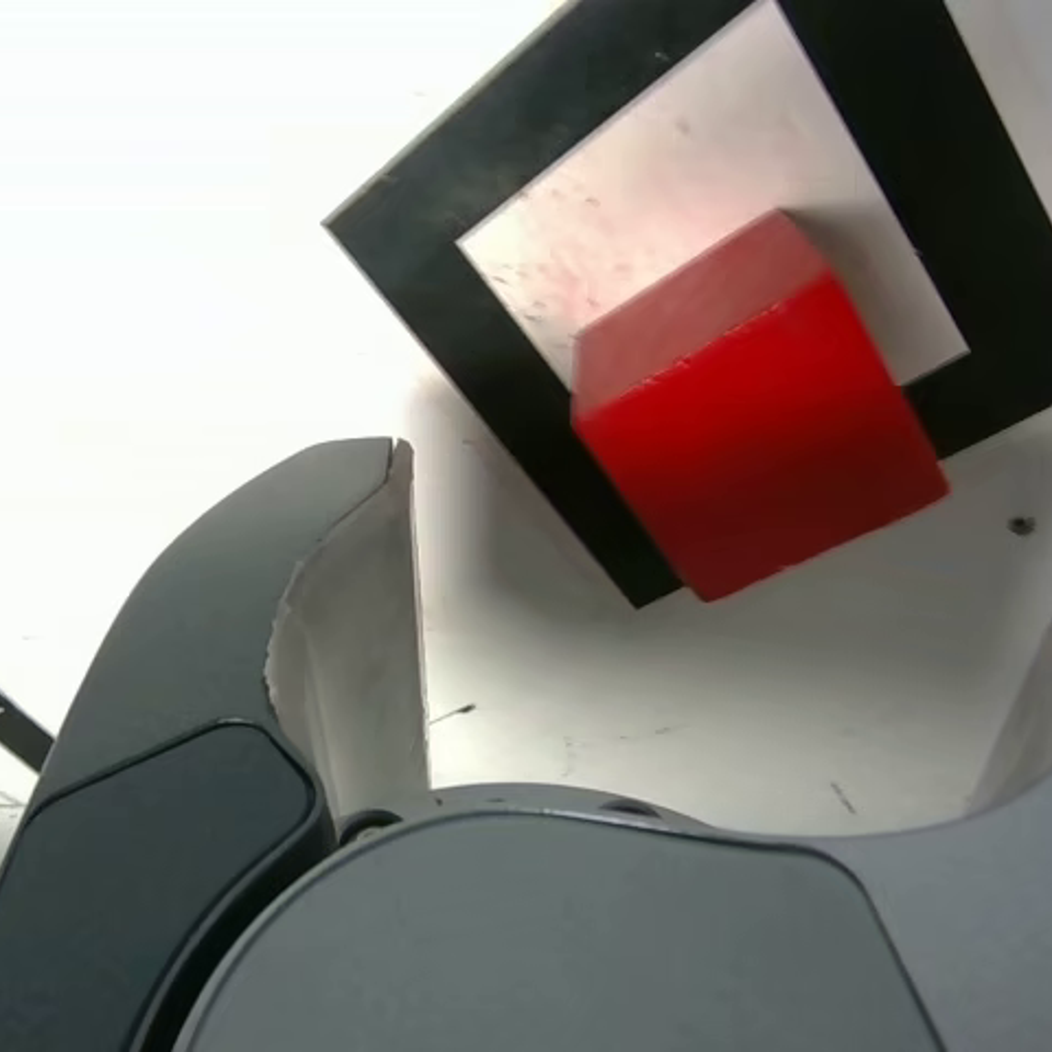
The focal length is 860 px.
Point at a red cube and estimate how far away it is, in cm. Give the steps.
Location: (739, 404)
Endpoints: (622, 494), (872, 344)
Size in the image = √((872 - 622)² + (494 - 344)²) = 292 px
Real size ≈ 3.9 cm
Depth = focal length · real size / size in the image = 860 · 3.9 / 292 = 11.5 cm
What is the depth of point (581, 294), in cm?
15.8
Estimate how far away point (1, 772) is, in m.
0.273
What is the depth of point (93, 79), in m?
0.155
